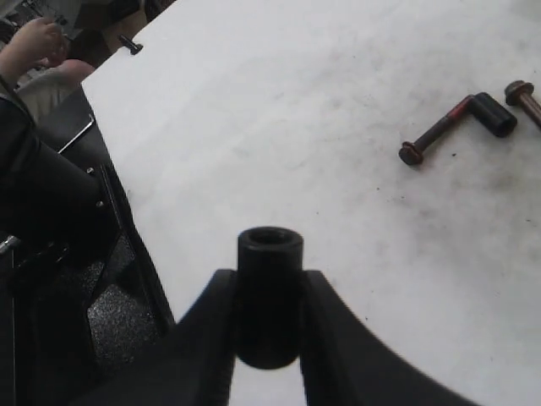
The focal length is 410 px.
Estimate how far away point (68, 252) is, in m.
0.459
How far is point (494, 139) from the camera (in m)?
0.309
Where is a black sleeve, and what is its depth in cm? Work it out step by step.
Location: (269, 296)
Opposite edges: (264, 369), (272, 226)
Size in pixels = √((272 − 264)² + (369 − 226)²) = 143 px
True size ≈ 3.7 cm
Distance = focal length × true size ÷ size in pixels = 410 × 3.7 ÷ 143 = 10.6 cm
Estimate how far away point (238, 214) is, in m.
0.389
